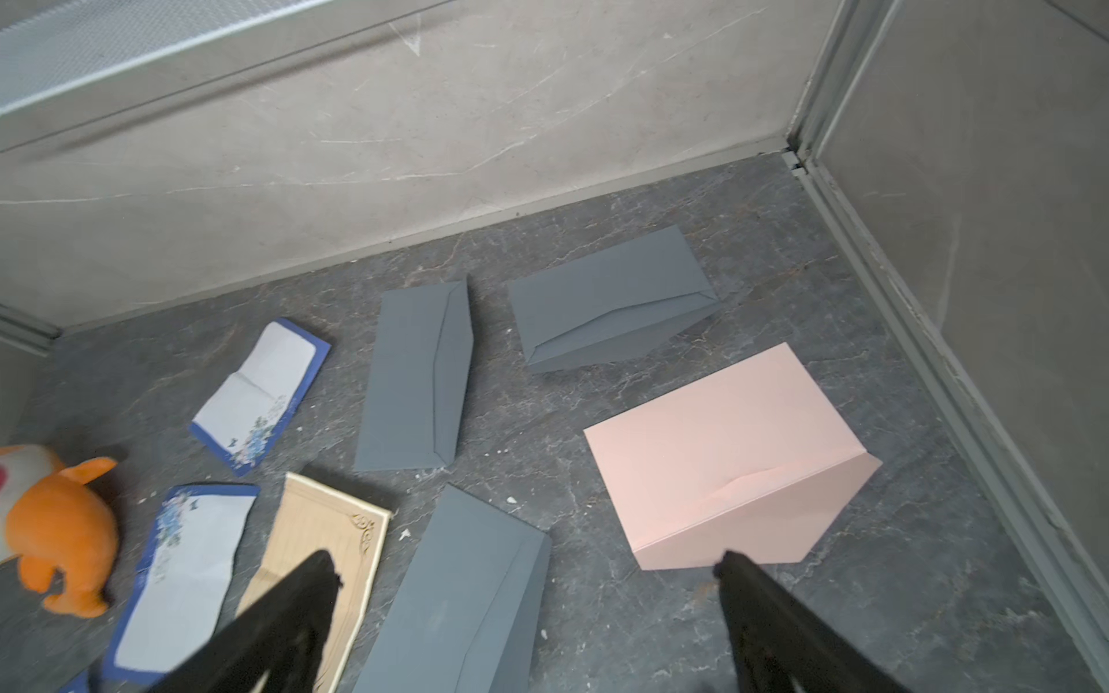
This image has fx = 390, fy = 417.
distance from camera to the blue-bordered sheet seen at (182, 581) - 16.1 inches
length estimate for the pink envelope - 8.7 inches
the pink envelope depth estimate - 14.0 inches
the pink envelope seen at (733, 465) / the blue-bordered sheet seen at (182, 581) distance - 22.5 inches
